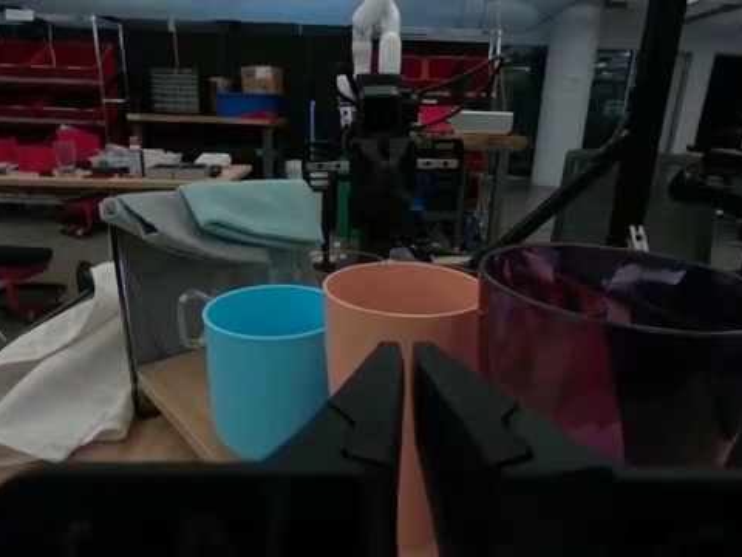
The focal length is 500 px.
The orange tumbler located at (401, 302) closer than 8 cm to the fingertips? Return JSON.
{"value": false}
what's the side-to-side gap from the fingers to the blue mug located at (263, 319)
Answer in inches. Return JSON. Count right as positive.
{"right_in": -3.3}
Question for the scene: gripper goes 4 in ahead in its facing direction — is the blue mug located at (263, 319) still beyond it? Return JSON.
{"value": true}
